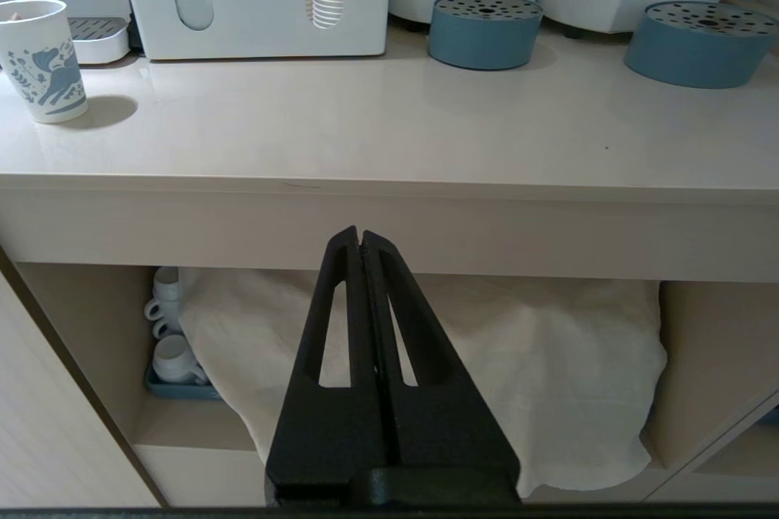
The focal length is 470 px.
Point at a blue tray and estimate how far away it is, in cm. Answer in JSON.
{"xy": [176, 391], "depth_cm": 76.1}
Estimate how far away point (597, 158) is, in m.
0.382
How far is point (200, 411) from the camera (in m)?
0.756
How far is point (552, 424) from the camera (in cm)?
67.3
